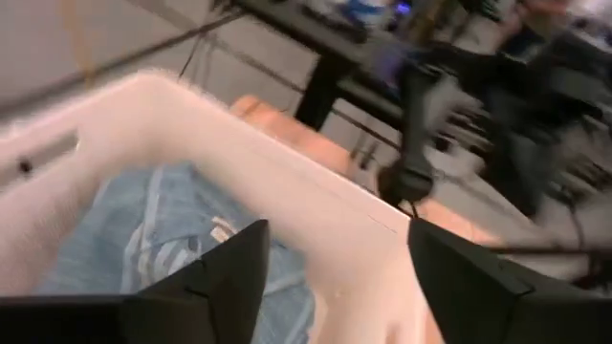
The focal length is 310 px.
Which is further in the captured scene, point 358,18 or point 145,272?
point 358,18

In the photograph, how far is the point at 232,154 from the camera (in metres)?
0.384

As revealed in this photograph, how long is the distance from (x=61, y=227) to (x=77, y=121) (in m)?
0.119

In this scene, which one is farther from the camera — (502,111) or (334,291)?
(334,291)

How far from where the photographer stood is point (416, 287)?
289 millimetres

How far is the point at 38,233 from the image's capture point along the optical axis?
292 mm

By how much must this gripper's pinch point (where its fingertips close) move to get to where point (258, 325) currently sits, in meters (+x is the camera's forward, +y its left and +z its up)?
(0.180, 0.057, -0.122)

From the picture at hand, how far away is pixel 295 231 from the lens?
0.413 meters

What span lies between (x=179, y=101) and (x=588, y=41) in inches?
16.64

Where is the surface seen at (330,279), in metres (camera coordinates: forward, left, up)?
(0.431, -0.030, -0.145)

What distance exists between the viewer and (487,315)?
0.218ft

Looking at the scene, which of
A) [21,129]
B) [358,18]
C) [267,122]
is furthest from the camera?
[358,18]

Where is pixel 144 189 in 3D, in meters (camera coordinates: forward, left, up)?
(0.296, 0.158, -0.014)

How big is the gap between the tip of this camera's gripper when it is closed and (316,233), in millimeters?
300

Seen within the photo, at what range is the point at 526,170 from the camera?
285mm

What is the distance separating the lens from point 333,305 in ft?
1.403

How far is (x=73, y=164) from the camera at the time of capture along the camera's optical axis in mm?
295

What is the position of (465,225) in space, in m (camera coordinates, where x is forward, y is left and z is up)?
(0.669, -0.340, -0.110)

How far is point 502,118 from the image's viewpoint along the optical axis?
1.015ft

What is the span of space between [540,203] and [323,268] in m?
0.262

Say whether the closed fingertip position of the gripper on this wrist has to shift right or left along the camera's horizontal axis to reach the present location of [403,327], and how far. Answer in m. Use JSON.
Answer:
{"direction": "right", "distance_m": 0.073}

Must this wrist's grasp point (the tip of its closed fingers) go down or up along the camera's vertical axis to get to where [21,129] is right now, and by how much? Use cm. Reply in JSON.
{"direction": "up", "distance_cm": 5.5}

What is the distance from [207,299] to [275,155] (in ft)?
1.028

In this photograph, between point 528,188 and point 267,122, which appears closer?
point 528,188

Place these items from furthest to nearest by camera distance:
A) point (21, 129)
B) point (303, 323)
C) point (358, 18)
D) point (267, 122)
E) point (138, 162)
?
point (358, 18)
point (267, 122)
point (138, 162)
point (303, 323)
point (21, 129)

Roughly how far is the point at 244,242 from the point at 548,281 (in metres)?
0.070

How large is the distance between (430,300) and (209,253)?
6.5 cm
